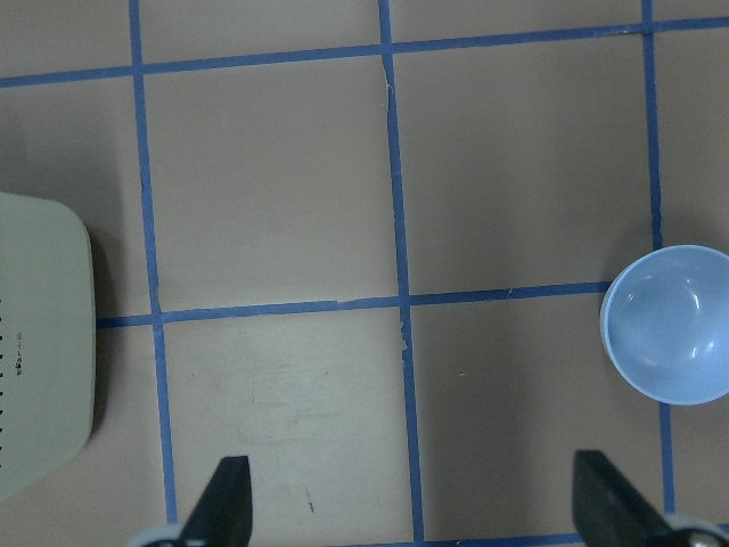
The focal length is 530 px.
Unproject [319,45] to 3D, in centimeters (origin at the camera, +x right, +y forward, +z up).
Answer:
(-5.1, 50.0, 21.3)

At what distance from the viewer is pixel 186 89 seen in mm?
507

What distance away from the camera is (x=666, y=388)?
0.491m

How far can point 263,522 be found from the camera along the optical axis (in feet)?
1.787

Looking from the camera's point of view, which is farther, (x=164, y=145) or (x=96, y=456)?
(x=96, y=456)

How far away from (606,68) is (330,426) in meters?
0.432

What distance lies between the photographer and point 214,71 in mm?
505

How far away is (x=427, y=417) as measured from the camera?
53.3cm

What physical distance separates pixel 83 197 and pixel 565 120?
18.47 inches

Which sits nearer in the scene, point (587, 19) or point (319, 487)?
point (587, 19)

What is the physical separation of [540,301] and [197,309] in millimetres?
337

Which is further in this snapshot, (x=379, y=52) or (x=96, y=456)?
(x=96, y=456)

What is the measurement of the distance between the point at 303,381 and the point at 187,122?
275 millimetres

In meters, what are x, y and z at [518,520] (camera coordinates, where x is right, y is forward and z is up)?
(0.148, 0.542, -0.253)

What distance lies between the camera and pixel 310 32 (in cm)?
49.8

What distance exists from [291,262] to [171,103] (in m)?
0.190

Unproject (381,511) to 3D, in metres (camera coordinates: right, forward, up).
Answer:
(0.007, 0.542, -0.243)

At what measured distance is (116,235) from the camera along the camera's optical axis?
52.3 cm

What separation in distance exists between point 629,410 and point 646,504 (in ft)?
1.533

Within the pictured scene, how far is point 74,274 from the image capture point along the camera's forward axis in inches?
19.06

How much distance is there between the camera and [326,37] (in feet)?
1.636
